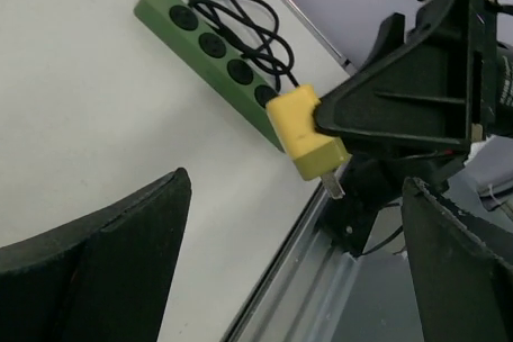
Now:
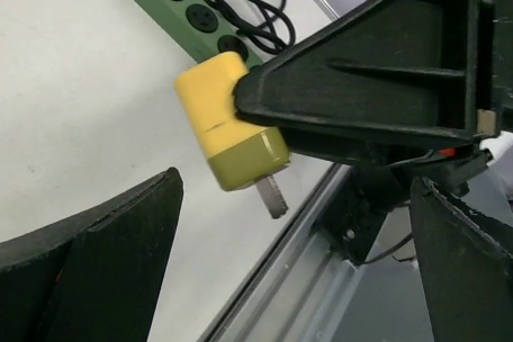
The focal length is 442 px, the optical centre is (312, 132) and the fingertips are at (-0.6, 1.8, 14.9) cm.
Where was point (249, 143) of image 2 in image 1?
[324, 148]
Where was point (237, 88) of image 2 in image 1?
[316, 111]
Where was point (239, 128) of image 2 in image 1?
[316, 138]
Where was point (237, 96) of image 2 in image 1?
[317, 117]
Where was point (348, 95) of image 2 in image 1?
[388, 115]
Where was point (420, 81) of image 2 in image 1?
[433, 105]
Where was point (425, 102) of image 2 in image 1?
[437, 119]
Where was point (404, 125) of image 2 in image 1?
[425, 136]
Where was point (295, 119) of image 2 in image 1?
[355, 132]
